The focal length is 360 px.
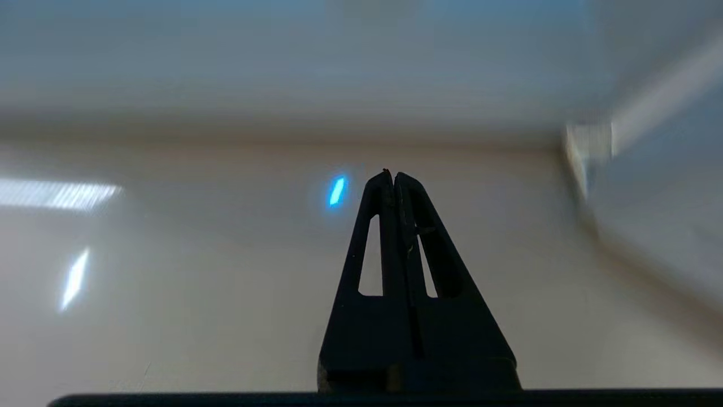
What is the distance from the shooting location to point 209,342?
7.52 inches

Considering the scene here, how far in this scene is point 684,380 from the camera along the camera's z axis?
18.2 cm

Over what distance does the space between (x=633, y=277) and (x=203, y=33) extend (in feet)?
0.832

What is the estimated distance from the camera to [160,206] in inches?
8.24

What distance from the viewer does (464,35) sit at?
0.176 meters

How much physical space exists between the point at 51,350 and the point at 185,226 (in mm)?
91

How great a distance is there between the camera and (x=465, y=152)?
21.4 centimetres

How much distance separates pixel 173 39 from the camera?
18.0 cm

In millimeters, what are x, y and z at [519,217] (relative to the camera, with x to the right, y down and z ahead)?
(86, 7, 204)

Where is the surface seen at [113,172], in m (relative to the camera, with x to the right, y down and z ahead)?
(-0.146, -0.019, 0.215)

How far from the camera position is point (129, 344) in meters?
0.192

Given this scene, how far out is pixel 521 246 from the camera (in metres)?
0.200

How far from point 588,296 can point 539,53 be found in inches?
4.96

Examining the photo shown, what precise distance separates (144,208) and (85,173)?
4.5 centimetres

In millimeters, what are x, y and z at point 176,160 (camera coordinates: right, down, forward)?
(-109, -26, 216)

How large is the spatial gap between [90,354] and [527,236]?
23.9 cm

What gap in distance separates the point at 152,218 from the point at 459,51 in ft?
0.611

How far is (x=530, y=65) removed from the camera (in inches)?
6.78
